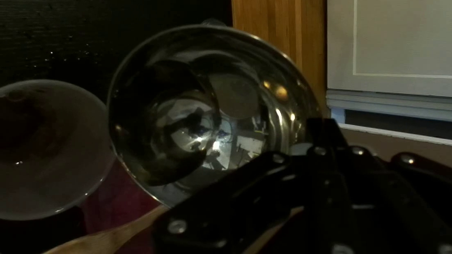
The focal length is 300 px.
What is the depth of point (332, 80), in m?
2.03
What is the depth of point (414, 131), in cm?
182.4
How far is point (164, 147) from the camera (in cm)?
19.7
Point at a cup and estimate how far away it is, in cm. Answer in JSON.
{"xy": [49, 151], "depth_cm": 29.5}
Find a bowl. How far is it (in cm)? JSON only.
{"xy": [176, 123], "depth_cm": 20.0}
